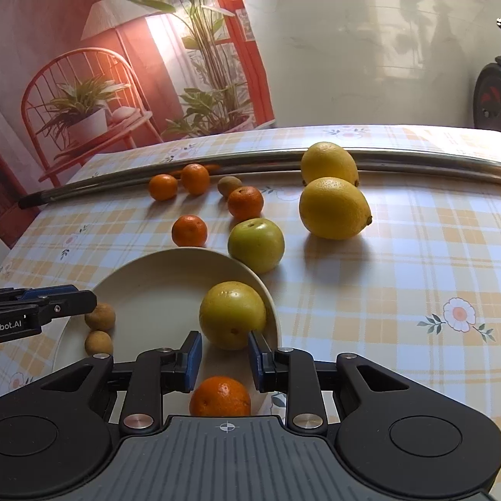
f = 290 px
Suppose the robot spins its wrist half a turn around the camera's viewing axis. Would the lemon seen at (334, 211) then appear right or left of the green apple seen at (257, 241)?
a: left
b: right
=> a: left
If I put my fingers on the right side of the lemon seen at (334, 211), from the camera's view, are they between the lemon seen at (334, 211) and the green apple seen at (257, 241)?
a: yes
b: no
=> b: no
